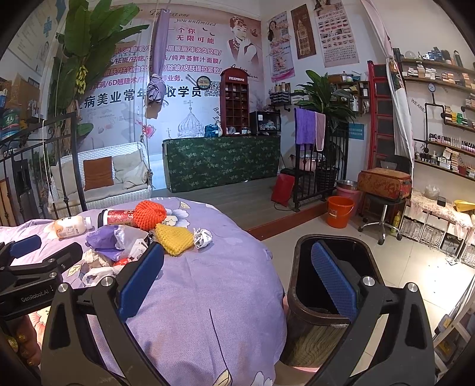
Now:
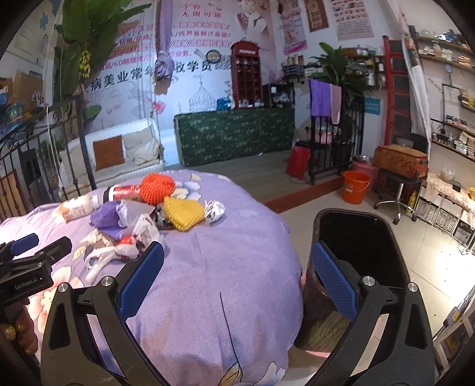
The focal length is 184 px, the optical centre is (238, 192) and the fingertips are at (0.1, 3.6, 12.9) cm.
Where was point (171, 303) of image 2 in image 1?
[165, 318]
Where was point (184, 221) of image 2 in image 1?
[175, 247]
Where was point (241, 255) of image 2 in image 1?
[227, 278]
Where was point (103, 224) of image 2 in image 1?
[100, 245]
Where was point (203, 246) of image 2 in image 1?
[193, 269]
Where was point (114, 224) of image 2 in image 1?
[111, 246]
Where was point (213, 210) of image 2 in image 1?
[202, 238]
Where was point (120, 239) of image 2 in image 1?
[117, 260]
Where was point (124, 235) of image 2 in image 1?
[121, 257]
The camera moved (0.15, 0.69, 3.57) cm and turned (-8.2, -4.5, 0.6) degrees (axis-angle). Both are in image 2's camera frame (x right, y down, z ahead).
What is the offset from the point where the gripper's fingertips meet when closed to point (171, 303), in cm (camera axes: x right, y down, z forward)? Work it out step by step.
In image 1: (165, 318)
Lens distortion: too large to triangulate
Depth by eye: about 17.7 cm
Right of the camera: about -7.9 cm
Down from the camera: about 13.1 cm
From the fingertips = (right, down, depth) - fingertips = (-7.9, 13.1, 17.7) - (0.1, 3.6, 12.9) = (-8.0, 9.5, 4.8) cm
Is that point where the fingertips would close? no
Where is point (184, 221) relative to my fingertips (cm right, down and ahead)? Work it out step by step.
In image 1: (175, 247)
Lens distortion: small
With the camera's turn undone = (175, 247) rotated by (8.2, 4.5, -0.6) degrees = (193, 219)
Parallax in x = 193 - 184 = 9 px, too small to triangulate
Depth by eye: about 31.3 cm
Right of the camera: about -9.6 cm
Down from the camera: about 5.1 cm
From the fingertips = (right, down, depth) - fingertips = (-9.6, 5.1, 31.3) - (0.1, 3.6, 12.9) = (-9.7, 1.5, 18.4) cm
Is that point where the fingertips would close? no
